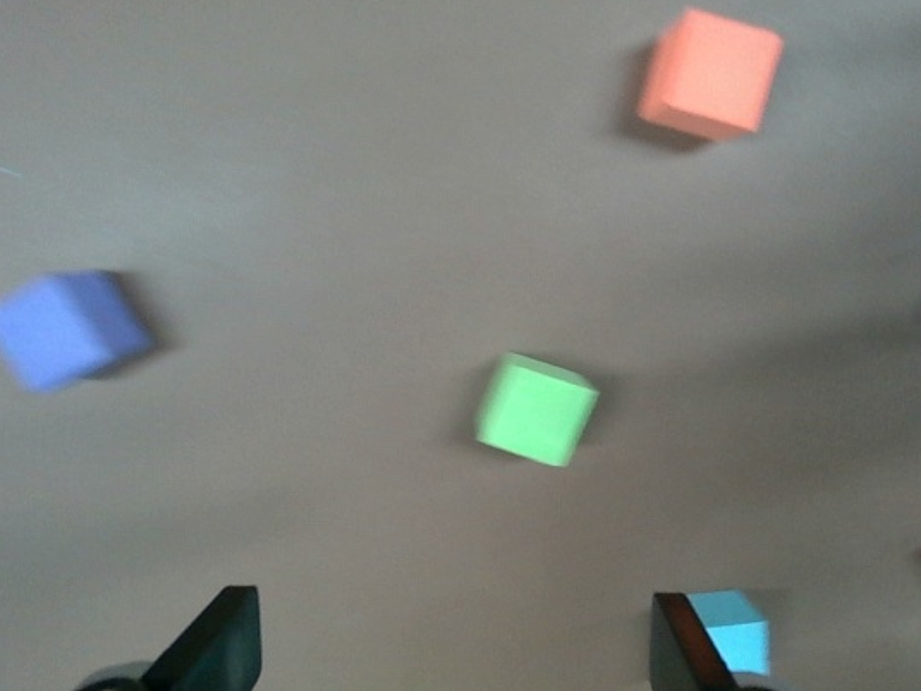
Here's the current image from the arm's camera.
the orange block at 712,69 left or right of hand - right
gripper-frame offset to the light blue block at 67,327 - left: 11 inches, then up: 3 inches, then forward: 11 inches
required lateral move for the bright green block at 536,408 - right
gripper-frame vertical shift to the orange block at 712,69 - up: 9 inches
